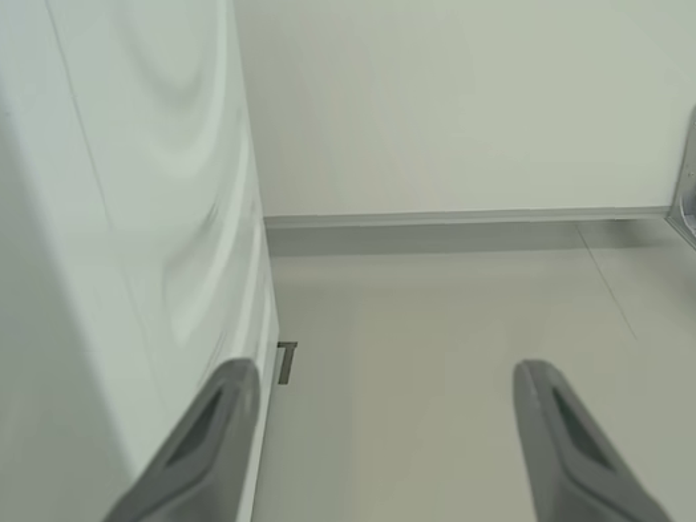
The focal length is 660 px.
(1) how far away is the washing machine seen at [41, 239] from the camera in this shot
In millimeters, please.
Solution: 254 mm.
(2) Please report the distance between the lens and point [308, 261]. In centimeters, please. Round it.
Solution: It's roughly 104 cm from the lens.
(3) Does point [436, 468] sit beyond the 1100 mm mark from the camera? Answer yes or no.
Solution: No.
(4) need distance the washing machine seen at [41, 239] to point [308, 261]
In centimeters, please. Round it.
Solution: Roughly 79 cm in a straight line.
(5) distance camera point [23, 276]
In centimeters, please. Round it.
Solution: It's 26 cm away.
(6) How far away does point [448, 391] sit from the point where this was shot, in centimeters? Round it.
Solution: Estimated at 74 cm.
